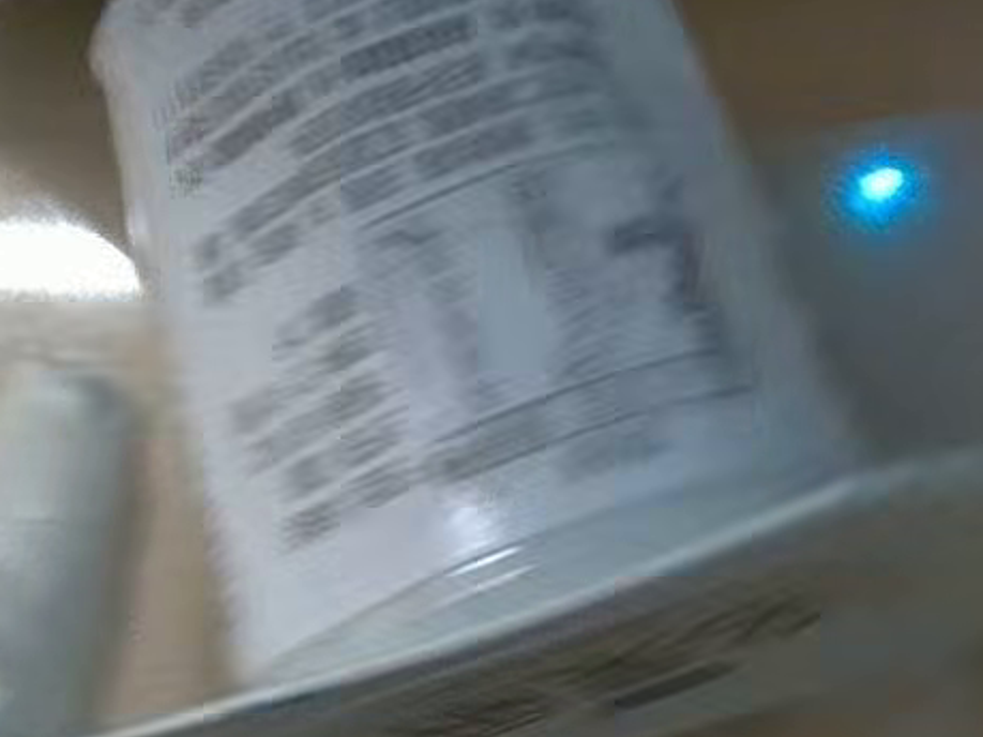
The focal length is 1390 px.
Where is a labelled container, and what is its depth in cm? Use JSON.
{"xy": [452, 232], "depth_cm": 9.3}
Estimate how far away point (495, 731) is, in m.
0.104
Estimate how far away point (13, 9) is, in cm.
14.5
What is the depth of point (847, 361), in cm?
13.2
